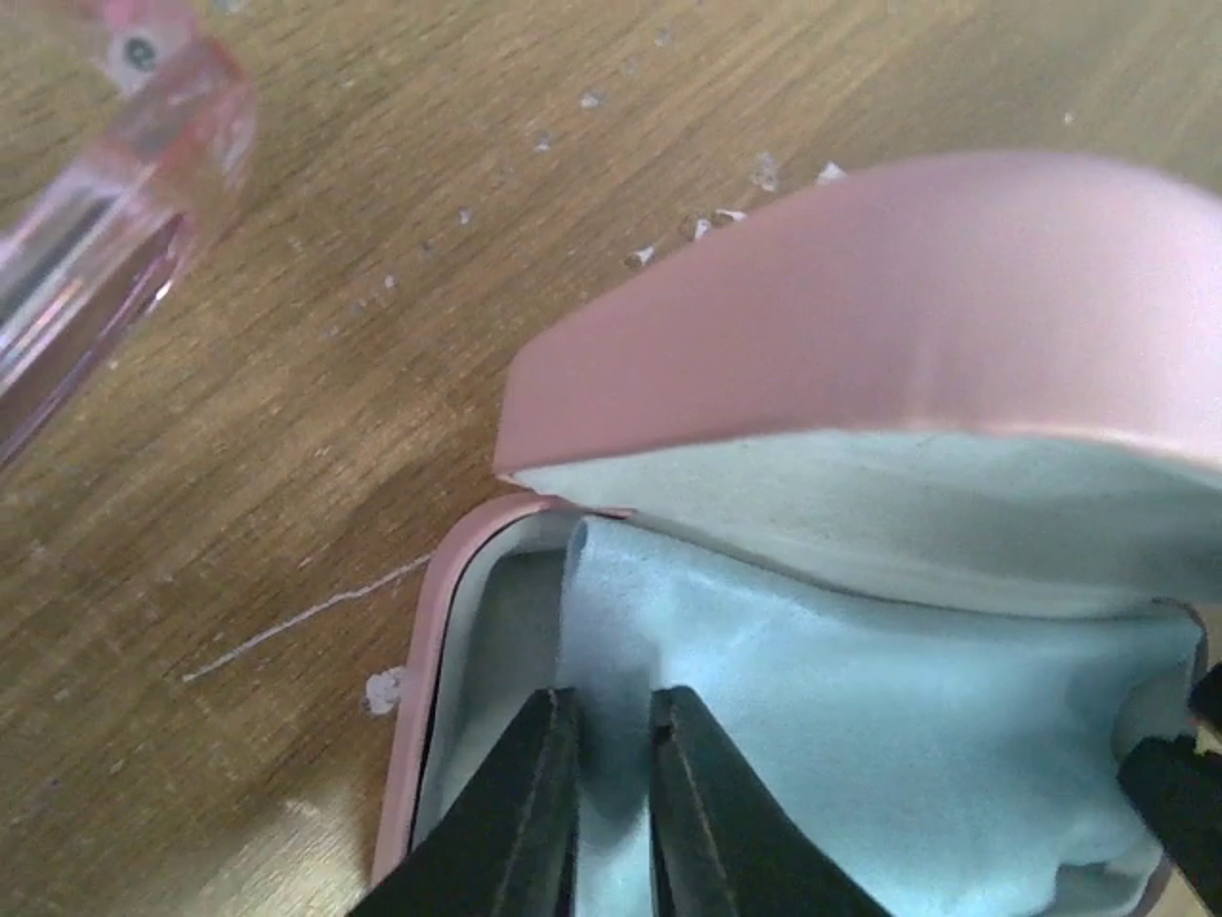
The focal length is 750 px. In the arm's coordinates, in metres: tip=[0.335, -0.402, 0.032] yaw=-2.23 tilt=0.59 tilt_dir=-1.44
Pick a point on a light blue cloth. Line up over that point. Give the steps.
Light blue cloth: at (930, 744)
Where the gripper would land: (609, 731)
Error right in the image ~ 0.069 m
Error up in the image ~ -0.019 m
Image right, in the arm's axes = (cos(yaw), sin(yaw)) = (cos(-2.23), sin(-2.23)) = (-0.612, -0.790)
Image up, in the arm's axes = (-sin(yaw), cos(yaw)) = (0.790, -0.612)
Move = error right * image right + error up * image up = 0.069 * (-0.612, -0.790) + (-0.019) * (0.790, -0.612) = (-0.057, -0.043) m
Target = tip + move = (0.335, -0.402) + (-0.057, -0.043) = (0.278, -0.445) m
Distance to move = sqrt((-0.057)**2 + (-0.043)**2) = 0.071 m
Lined up already (within 0.02 m)? 0.071 >= 0.02, so no
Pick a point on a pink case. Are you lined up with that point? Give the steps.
Pink case: at (986, 304)
Where the gripper would land: (609, 731)
Error right in the image ~ -0.011 m (as if seen from straight overhead; perspective puts the point's pixel right of the landing spot)
Error up in the image ~ 0.043 m
Image right, in the arm's axes = (cos(yaw), sin(yaw)) = (cos(-2.23), sin(-2.23)) = (-0.612, -0.790)
Image up, in the arm's axes = (-sin(yaw), cos(yaw)) = (0.790, -0.612)
Move = error right * image right + error up * image up = -0.011 * (-0.612, -0.790) + 0.043 * (0.790, -0.612) = (0.041, -0.018) m
Target = tip + move = (0.335, -0.402) + (0.041, -0.018) = (0.376, -0.420) m
Distance to move = sqrt(0.041**2 + (-0.018)**2) = 0.045 m
Lined up (within 0.02 m)? 0.045 >= 0.02, so no
